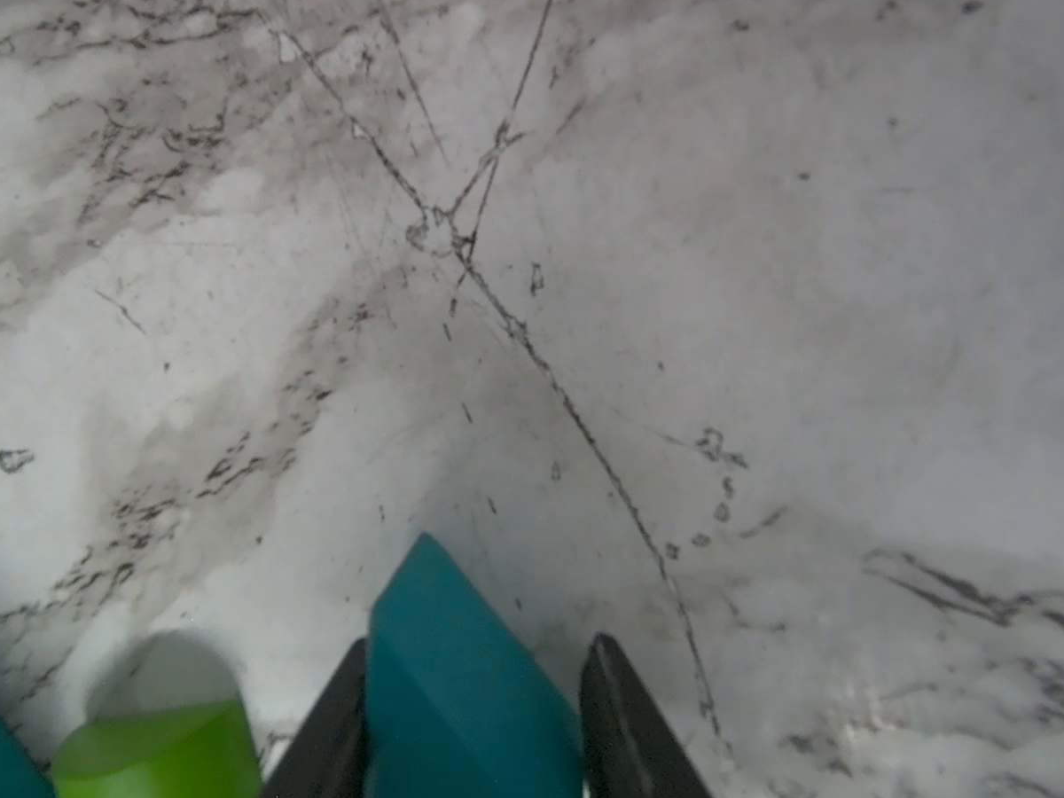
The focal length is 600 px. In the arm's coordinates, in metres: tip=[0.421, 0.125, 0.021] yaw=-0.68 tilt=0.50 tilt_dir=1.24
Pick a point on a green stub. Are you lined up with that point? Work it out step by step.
Green stub: at (154, 779)
Going straight down, the gripper lands at: (490, 679)
Error right in the image ≈ -0.057 m
Error up in the image ≈ -0.019 m
Image right, in the arm's axes = (cos(yaw), sin(yaw)) = (cos(-0.68), sin(-0.68)) = (0.778, -0.629)
Image up, in the arm's axes = (-sin(yaw), cos(yaw)) = (0.629, 0.778)
Move = error right × image right + error up × image up = -0.057 × (0.778, -0.629) + (-0.019) × (0.629, 0.778) = (-0.056, 0.021) m
New position = tip + move = (0.421, 0.125) + (-0.056, 0.021) = (0.365, 0.146) m
Distance to move = √((-0.056)² + 0.021²) = 0.060 m
Lined up (within 0.02 m)? 0.060 ≥ 0.02, so no
